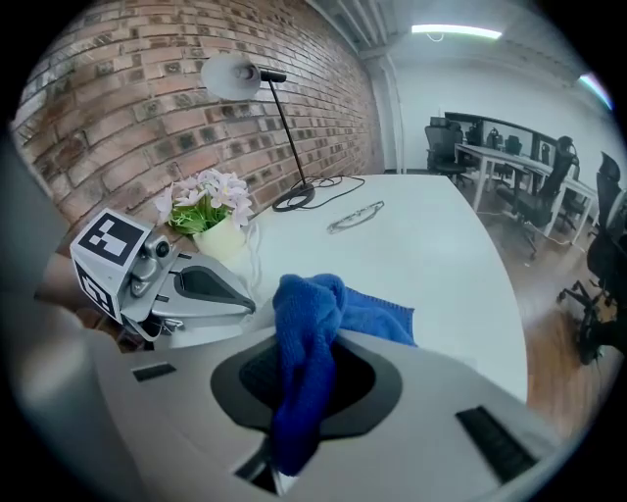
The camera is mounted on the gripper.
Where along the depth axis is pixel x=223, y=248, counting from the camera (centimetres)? 29.7 cm
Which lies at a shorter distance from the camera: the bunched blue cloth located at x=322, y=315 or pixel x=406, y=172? the bunched blue cloth located at x=322, y=315
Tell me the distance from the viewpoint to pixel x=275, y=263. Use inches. 10.0 in
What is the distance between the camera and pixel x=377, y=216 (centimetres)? 29.0 cm
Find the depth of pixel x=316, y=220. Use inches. 13.5 in
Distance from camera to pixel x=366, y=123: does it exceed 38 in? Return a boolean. true
